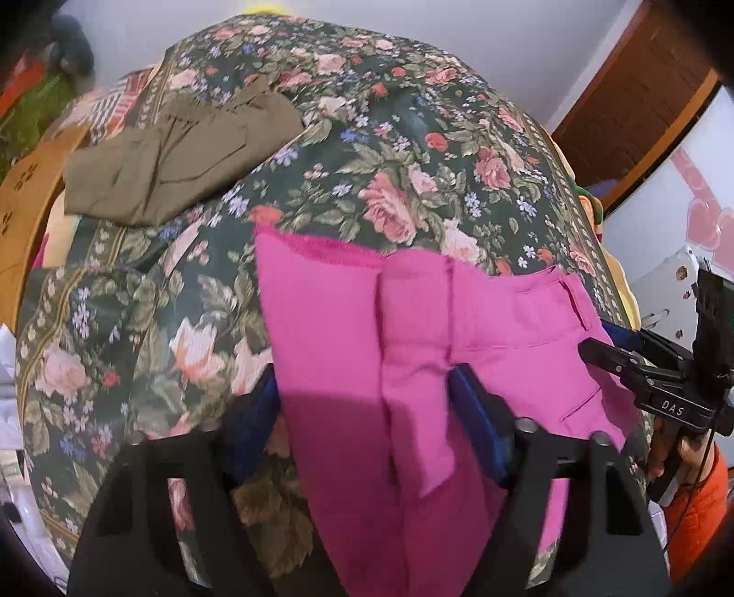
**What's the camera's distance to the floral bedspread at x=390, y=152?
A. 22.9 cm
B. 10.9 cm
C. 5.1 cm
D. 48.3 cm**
A

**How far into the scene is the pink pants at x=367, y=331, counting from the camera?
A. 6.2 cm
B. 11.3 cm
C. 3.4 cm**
B

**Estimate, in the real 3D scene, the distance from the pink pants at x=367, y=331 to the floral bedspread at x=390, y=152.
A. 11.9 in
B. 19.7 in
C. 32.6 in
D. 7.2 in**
D

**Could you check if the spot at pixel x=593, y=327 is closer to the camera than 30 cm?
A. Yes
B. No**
A

